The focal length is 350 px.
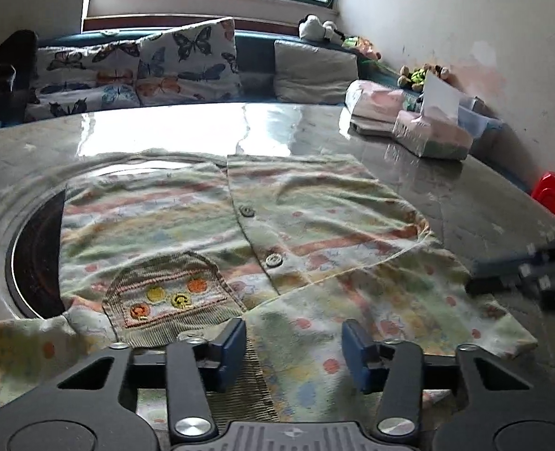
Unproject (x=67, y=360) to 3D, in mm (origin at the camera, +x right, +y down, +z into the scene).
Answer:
(-115, 71, 153)

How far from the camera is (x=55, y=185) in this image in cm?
30.8

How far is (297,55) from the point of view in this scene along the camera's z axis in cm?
198.5

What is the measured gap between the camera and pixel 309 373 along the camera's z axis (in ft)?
0.539

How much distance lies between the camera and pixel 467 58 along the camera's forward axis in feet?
5.637

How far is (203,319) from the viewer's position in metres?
0.202

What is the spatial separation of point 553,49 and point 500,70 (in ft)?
1.229

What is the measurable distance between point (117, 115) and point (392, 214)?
0.437 m

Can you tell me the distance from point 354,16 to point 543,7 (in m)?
1.676

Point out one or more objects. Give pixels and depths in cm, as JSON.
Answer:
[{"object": "corduroy pocket", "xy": [171, 293], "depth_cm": 21.9}, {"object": "grey table", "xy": [481, 194], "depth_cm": 45.7}, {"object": "pastel green shirt", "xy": [317, 204], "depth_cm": 33.7}]

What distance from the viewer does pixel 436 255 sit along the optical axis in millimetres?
276

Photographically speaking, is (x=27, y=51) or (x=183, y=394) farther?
(x=27, y=51)

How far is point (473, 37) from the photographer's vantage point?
1638mm

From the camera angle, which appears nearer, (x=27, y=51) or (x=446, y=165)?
(x=446, y=165)

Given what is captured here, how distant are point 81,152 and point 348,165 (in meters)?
0.333

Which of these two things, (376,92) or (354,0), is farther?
(354,0)

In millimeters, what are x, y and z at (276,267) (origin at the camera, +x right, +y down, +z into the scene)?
(-1, 30, 251)

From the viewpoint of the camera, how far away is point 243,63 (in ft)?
6.360
